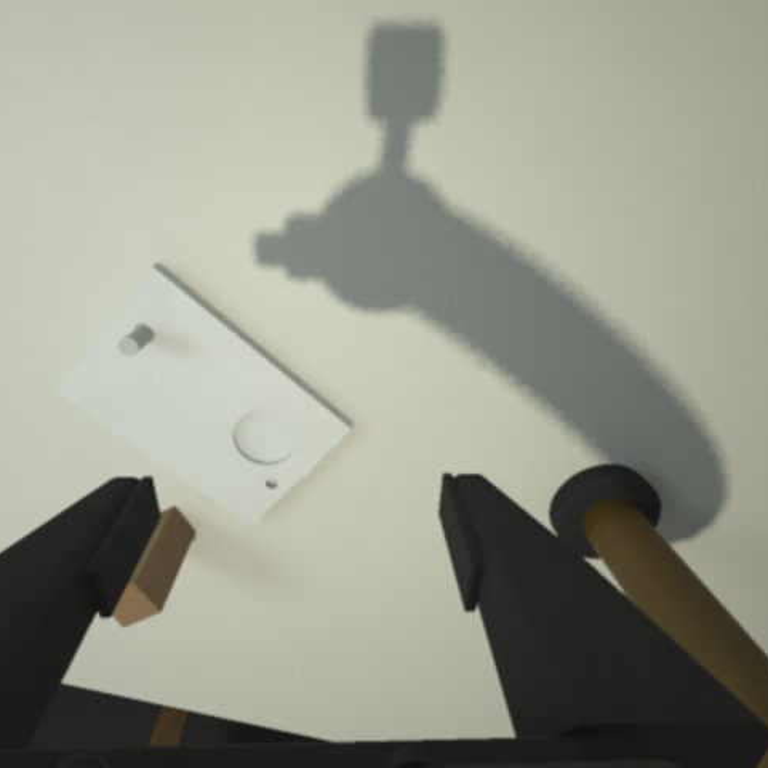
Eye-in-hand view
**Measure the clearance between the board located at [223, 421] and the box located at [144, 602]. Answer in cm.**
Around 3.7 cm.

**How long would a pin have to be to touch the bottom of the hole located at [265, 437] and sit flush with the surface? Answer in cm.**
Around 0.6 cm.

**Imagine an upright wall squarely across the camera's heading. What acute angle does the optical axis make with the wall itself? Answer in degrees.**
Around 23°.

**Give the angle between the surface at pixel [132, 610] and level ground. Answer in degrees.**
Around 0°.

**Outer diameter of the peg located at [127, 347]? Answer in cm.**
Around 1.3 cm.

